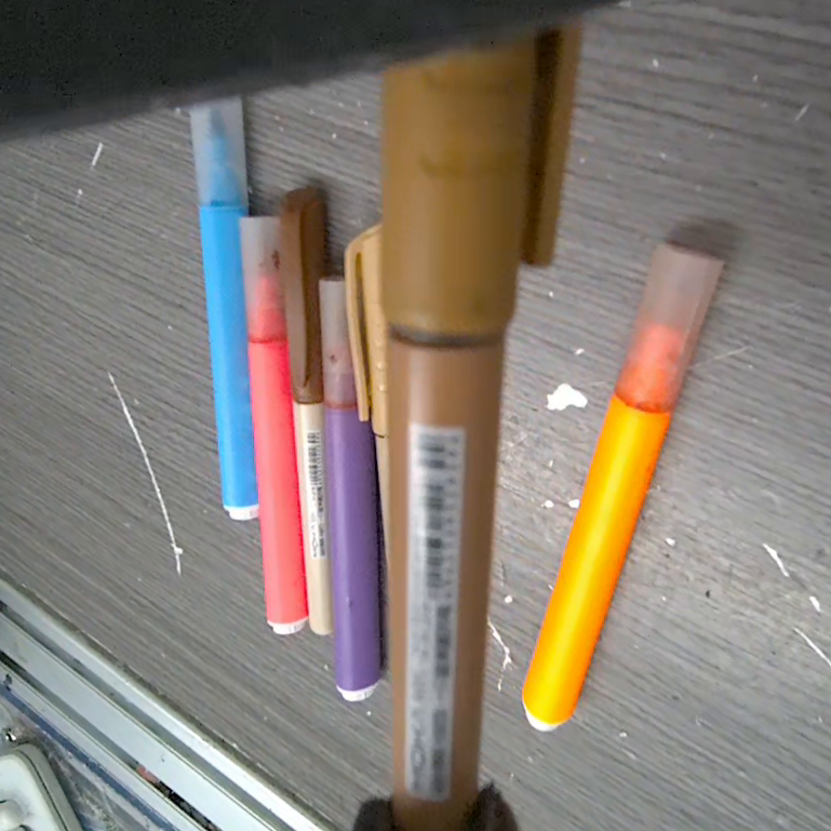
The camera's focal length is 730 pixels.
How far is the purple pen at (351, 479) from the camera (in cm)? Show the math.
Real size ≈ 13.0 cm
Opposite edges: (344, 283), (360, 700)
Size in the image = √((360 − 344)² + (700 − 283)²) = 417 px
Depth = focal length × real size ÷ size in the image = 730 × 13.0 ÷ 417 = 22.8 cm
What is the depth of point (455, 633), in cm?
7.2
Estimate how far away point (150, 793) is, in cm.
34.1
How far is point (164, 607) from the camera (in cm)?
30.3
